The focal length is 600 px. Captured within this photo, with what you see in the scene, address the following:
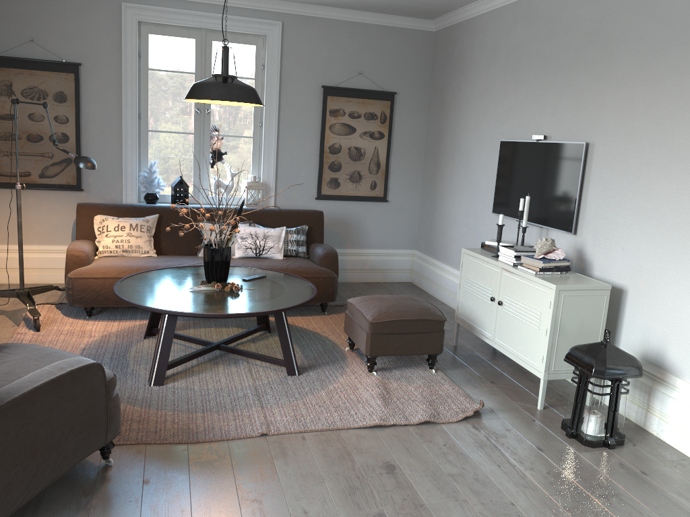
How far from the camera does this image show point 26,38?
5.17 m

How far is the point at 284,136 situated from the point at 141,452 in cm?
381

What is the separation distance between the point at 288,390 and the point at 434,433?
0.91 meters

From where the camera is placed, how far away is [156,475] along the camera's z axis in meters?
2.60

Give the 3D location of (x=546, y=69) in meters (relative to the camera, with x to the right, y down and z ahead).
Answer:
(1.46, -1.34, 4.34)

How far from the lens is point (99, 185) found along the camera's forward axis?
556 centimetres

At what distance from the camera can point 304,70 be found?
588 centimetres

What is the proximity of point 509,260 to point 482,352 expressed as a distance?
883mm

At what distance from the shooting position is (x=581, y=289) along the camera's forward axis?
11.2 feet

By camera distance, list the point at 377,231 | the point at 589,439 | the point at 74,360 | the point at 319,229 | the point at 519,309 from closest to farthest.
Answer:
the point at 74,360 < the point at 589,439 < the point at 519,309 < the point at 319,229 < the point at 377,231

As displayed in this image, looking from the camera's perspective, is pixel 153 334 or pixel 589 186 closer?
pixel 589 186

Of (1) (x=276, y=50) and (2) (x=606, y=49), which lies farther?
(1) (x=276, y=50)

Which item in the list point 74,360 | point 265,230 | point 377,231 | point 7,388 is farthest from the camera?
point 377,231

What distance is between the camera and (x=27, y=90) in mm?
5215

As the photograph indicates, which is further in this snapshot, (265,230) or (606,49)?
(265,230)

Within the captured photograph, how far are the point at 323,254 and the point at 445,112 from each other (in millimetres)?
1998

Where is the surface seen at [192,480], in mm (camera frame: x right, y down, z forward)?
(-659, 975, 2578)

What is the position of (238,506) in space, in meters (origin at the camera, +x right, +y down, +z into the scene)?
(-0.43, 1.02, 2.42)

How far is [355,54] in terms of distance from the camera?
5.98 m

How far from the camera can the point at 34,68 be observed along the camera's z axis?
519 centimetres

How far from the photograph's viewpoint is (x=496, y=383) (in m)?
3.88

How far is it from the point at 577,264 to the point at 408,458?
1896 millimetres

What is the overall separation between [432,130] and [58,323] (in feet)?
12.9
